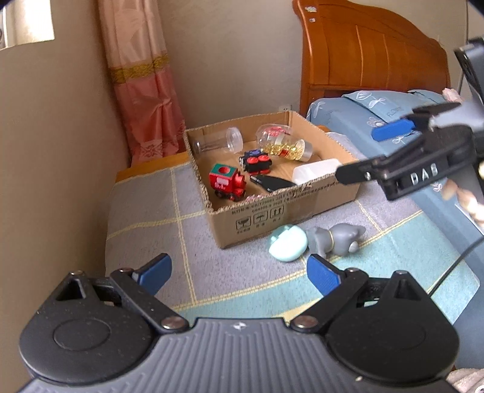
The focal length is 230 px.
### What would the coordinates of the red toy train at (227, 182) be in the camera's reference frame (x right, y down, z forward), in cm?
(-1.8, -3.1, 32.8)

